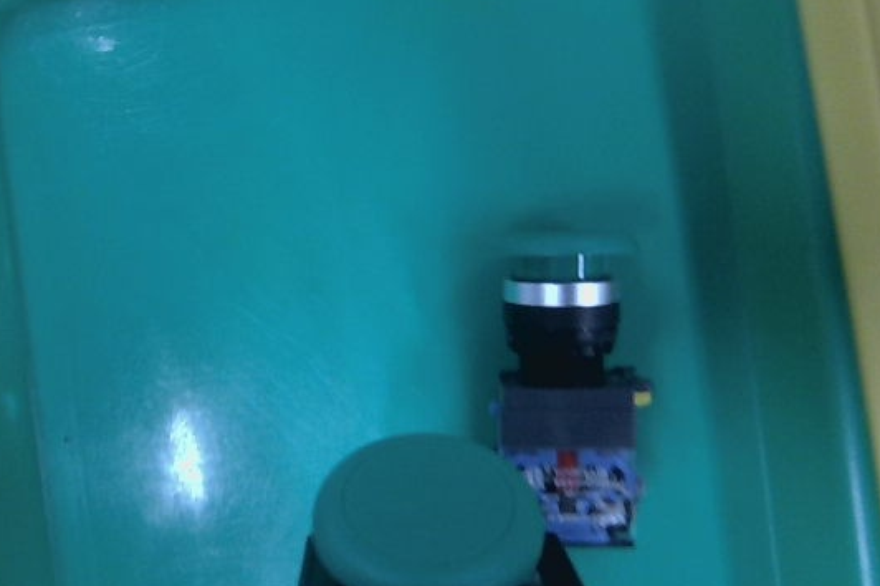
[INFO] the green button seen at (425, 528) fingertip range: 3 centimeters
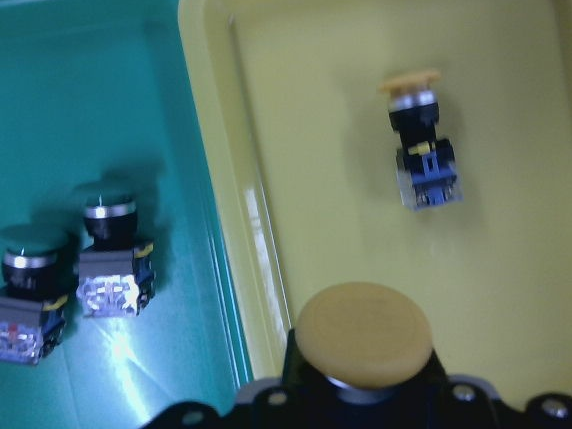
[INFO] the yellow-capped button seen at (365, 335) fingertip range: 3 centimeters
